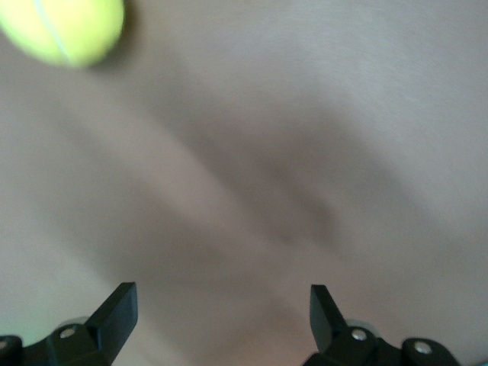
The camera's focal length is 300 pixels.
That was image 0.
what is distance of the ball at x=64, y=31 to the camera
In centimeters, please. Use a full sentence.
The distance from the camera to the ball at x=64, y=31 is 16.4 centimeters.
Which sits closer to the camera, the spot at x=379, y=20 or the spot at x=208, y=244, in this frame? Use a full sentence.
Between the spot at x=379, y=20 and the spot at x=208, y=244, the one more in the foreground is the spot at x=379, y=20.
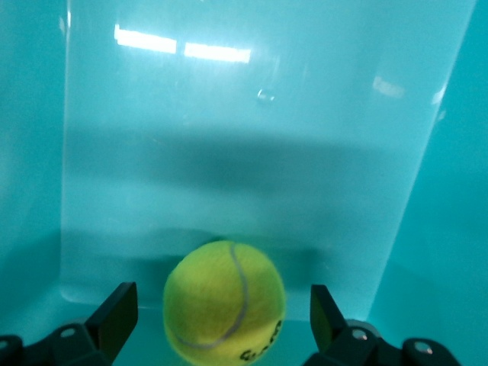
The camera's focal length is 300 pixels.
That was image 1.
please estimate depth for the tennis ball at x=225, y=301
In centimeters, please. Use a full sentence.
The tennis ball at x=225, y=301 appears at a camera distance of 15.2 centimeters.
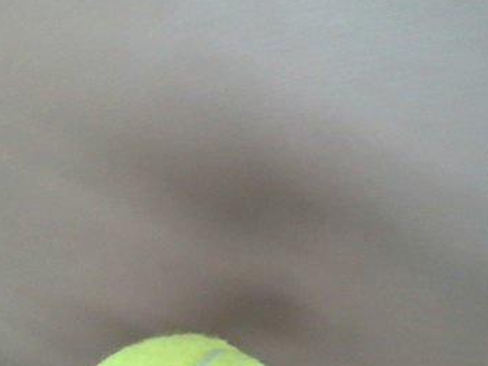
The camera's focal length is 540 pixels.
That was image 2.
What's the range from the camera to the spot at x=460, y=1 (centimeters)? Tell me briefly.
The depth at the spot at x=460, y=1 is 21.0 centimeters.
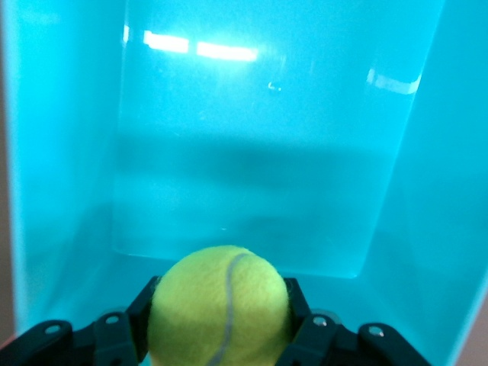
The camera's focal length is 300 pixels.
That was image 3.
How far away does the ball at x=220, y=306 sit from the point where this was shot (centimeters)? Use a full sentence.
The distance between the lens and the ball at x=220, y=306 is 11.7 centimeters.
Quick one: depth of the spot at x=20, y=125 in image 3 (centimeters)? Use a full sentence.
The spot at x=20, y=125 in image 3 appears at a camera distance of 11.8 centimeters.
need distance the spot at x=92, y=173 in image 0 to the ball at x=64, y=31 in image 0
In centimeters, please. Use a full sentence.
The Euclidean distance from the spot at x=92, y=173 in image 0 to the ball at x=64, y=31 in image 0 measures 11.3 centimeters.
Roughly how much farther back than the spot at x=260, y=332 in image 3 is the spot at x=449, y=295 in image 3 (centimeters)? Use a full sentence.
The difference in camera distance, the spot at x=449, y=295 in image 3 minus the spot at x=260, y=332 in image 3, is 7.0 centimeters.
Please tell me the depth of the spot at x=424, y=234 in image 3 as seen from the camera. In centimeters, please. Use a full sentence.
The range from the camera to the spot at x=424, y=234 in image 3 is 21.0 centimeters.
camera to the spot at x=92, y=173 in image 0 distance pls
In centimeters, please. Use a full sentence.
The spot at x=92, y=173 in image 0 lies at roughly 24.3 centimeters from the camera.
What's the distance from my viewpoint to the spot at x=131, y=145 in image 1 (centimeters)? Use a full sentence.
The z-distance from the camera to the spot at x=131, y=145 in image 1 is 17.3 centimeters.
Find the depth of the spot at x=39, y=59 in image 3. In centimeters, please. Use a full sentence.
The distance from the camera to the spot at x=39, y=59 in image 3 is 12.3 centimeters.
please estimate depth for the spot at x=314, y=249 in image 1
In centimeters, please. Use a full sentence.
The distance from the camera to the spot at x=314, y=249 in image 1 comes out to 20.6 centimeters.
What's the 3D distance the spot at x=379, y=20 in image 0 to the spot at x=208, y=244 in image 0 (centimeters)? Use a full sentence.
The distance separating the spot at x=379, y=20 in image 0 and the spot at x=208, y=244 in image 0 is roughly 19.2 centimeters.
